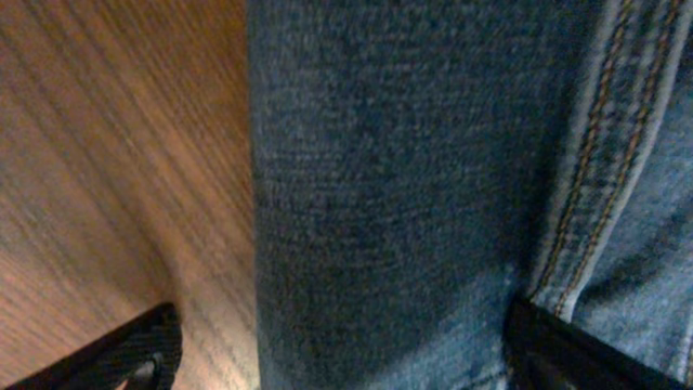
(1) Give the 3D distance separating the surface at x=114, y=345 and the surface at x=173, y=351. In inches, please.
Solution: 1.0 inches
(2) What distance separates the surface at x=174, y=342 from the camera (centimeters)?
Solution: 9.2 centimeters
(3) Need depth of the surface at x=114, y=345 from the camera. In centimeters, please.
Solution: 7.0 centimeters
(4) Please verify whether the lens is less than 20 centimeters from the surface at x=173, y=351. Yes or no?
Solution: yes
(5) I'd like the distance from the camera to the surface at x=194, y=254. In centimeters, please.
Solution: 9.7 centimeters
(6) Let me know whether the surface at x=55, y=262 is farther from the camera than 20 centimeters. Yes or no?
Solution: no
